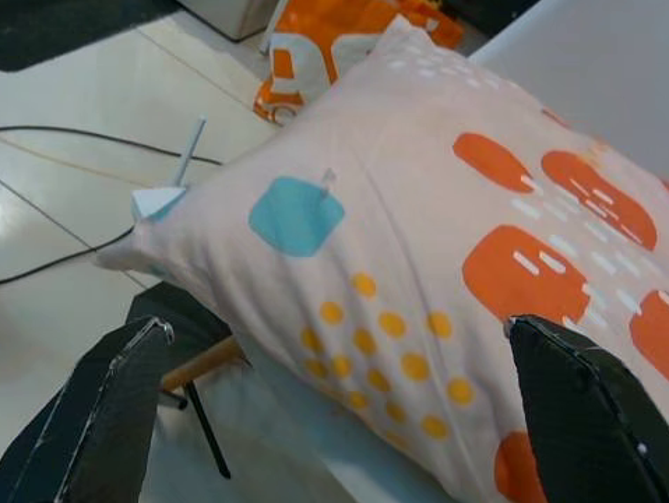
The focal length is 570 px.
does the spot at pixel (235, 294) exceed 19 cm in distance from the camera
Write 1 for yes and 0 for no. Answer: 1
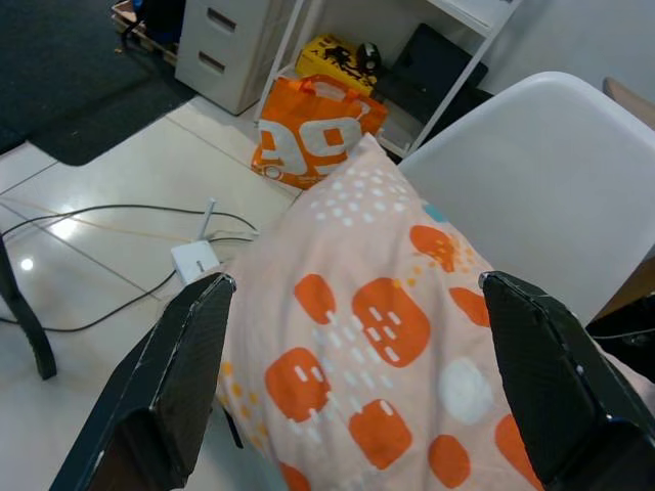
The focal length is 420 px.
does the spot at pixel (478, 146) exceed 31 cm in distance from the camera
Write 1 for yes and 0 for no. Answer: 1
